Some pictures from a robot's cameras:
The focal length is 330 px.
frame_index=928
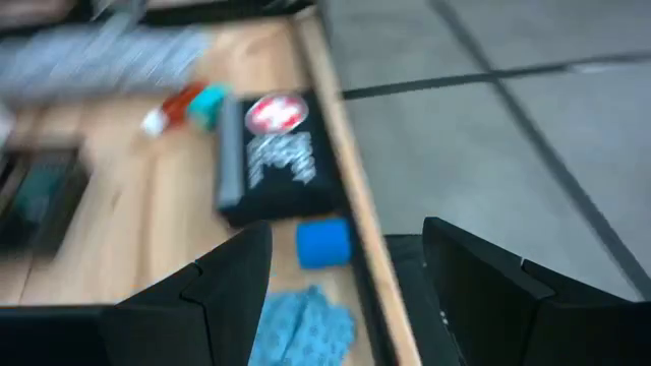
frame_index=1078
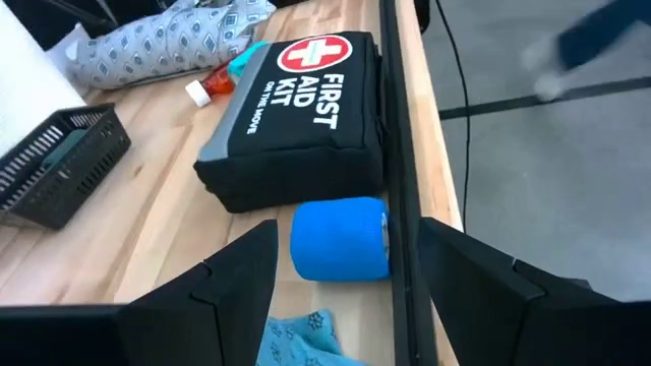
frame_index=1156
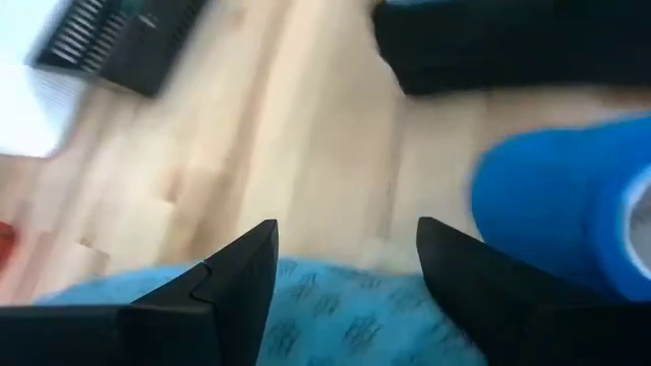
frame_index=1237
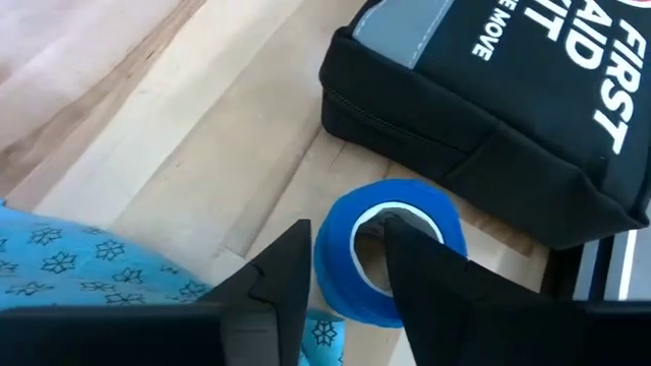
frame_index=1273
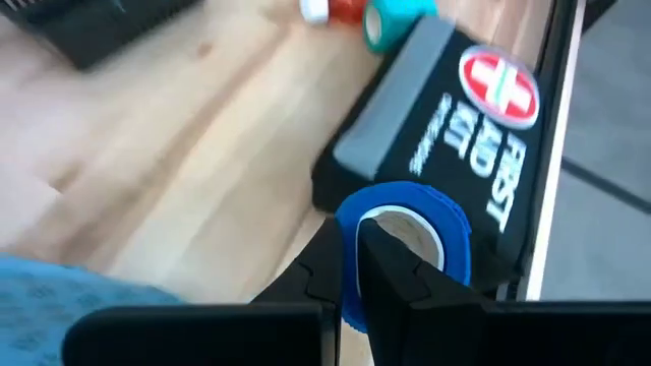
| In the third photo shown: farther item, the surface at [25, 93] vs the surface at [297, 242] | the surface at [25, 93] |
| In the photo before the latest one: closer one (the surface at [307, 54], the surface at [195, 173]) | the surface at [195, 173] |
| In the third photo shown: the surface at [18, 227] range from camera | 29 centimeters |
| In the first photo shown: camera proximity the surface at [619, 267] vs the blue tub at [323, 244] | the blue tub at [323, 244] |
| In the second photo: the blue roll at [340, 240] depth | 18 centimeters |
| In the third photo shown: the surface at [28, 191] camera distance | 31 centimeters |
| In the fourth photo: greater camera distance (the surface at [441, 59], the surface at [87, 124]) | the surface at [87, 124] |
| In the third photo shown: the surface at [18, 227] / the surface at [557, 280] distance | 39 centimeters |
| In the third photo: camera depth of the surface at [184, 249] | 20 centimeters |
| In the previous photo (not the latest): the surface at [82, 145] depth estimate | 15 centimeters |
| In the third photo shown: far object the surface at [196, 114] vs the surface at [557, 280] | the surface at [196, 114] |
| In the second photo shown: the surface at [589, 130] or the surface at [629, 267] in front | the surface at [629, 267] |
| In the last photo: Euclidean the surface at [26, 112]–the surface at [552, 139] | 40 centimeters |
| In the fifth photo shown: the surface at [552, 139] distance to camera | 28 centimeters |
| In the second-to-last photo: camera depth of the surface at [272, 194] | 16 centimeters |
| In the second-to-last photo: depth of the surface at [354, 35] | 12 centimeters |
